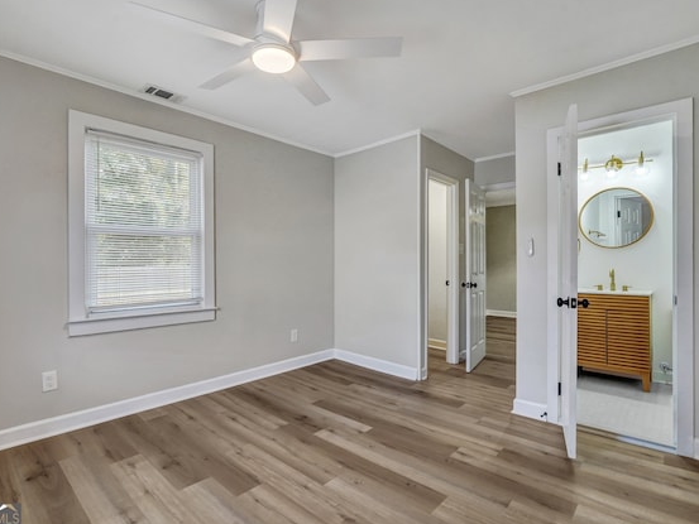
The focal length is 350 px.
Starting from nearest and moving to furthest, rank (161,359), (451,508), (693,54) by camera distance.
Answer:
(451,508) < (693,54) < (161,359)

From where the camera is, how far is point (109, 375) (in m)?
2.67

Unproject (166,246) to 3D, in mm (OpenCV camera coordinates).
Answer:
(-1575, -131, 3010)

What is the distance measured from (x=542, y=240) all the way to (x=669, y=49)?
4.45ft

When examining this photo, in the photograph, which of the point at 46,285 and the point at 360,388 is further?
the point at 360,388

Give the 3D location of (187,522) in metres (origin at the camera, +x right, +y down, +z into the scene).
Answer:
(-0.76, 1.22, 1.65)

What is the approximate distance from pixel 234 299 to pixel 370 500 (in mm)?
2224

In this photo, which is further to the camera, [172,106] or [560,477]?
[172,106]

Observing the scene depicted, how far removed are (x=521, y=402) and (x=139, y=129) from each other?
3739mm

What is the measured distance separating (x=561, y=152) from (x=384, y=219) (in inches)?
71.6

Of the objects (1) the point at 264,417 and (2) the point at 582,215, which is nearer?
(1) the point at 264,417

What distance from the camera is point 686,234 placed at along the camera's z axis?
7.16 feet

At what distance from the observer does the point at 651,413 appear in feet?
9.41

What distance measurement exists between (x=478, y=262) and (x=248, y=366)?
291 centimetres

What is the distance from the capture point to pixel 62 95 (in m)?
2.45

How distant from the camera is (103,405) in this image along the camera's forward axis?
8.60ft

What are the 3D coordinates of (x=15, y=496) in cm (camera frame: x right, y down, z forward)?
(-172, 121, 180)

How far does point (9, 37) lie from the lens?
2.09 m

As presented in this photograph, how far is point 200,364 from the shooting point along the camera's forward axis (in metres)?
3.20

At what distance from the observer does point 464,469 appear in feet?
6.81

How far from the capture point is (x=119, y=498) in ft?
5.94

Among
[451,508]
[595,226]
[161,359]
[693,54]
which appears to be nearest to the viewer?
[451,508]

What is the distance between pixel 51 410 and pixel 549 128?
13.4ft
